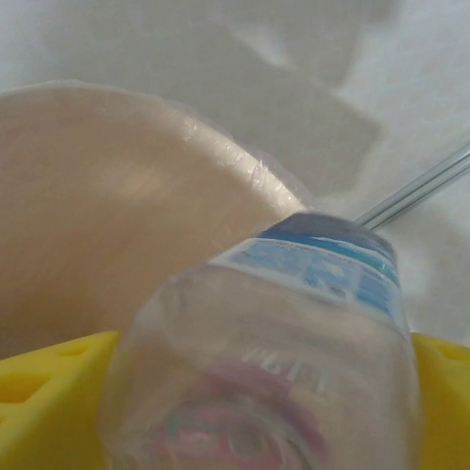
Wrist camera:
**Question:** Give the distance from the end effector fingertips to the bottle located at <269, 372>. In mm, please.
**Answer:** 26 millimeters

